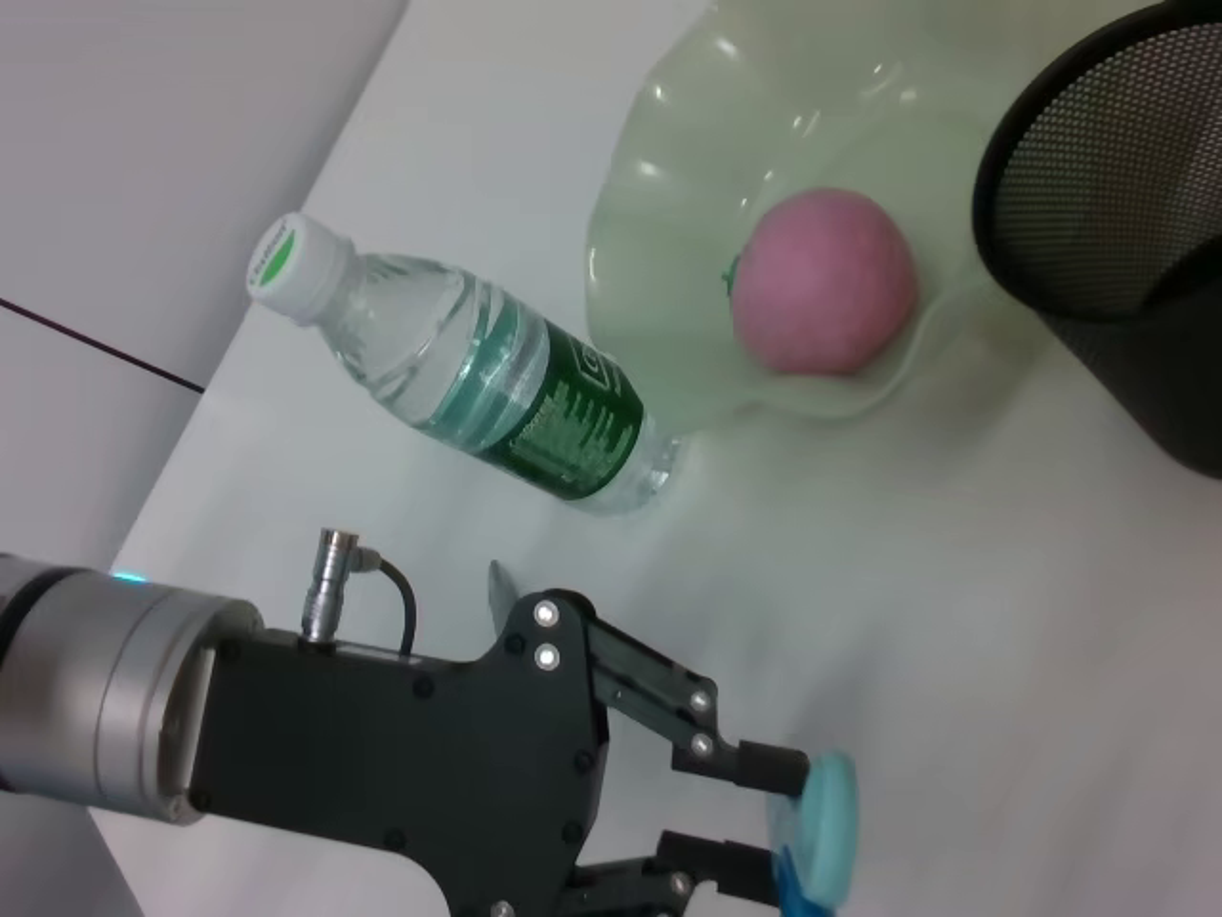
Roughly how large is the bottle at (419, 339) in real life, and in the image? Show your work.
Actual span ≈ 17.9 cm
Endpoints: (253, 256), (673, 466)
Span in the image = √((673 − 253)² + (466 − 256)²) = 470 px
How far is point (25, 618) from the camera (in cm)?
27.8
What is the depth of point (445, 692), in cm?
26.6
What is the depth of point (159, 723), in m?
0.267
